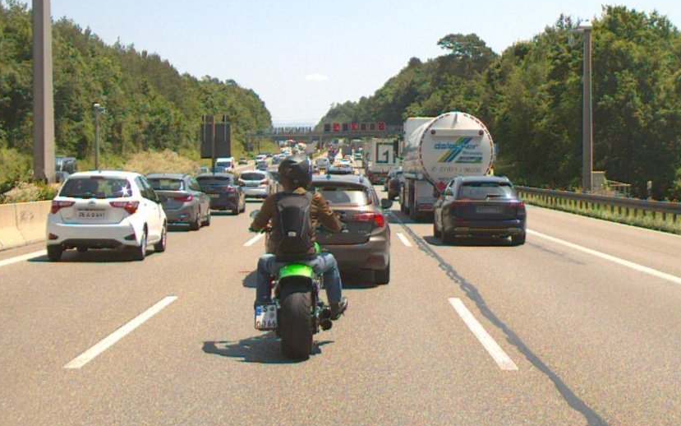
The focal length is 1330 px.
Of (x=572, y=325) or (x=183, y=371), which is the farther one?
(x=572, y=325)

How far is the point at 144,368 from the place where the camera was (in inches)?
413

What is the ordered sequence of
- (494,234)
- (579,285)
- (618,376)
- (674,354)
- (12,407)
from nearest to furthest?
(12,407), (618,376), (674,354), (579,285), (494,234)

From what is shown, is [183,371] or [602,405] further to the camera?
[183,371]

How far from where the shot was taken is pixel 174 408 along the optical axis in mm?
8667

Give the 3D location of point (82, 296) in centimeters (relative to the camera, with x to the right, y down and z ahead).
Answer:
(-318, 97, 1651)

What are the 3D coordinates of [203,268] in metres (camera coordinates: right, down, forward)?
(-2.19, 0.84, 21.31)

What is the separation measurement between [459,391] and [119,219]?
550 inches

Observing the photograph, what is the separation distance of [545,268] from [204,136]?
59.3 metres

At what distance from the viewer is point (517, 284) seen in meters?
18.7

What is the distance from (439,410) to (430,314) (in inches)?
231

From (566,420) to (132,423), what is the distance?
106 inches

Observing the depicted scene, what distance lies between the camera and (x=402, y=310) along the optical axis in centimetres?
1504

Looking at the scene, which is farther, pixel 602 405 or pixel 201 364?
pixel 201 364

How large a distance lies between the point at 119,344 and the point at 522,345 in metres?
3.63

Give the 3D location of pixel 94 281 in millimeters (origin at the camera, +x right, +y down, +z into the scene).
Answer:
(-3447, 912, 18795)

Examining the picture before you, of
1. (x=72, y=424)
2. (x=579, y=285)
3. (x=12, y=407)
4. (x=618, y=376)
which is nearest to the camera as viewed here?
(x=72, y=424)

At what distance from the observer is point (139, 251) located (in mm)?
22778

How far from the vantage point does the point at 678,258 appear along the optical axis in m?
24.6

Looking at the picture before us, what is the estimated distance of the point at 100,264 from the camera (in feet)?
73.7

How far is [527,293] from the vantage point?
17.3m

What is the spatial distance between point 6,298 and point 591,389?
349 inches

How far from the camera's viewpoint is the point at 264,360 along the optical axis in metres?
11.0
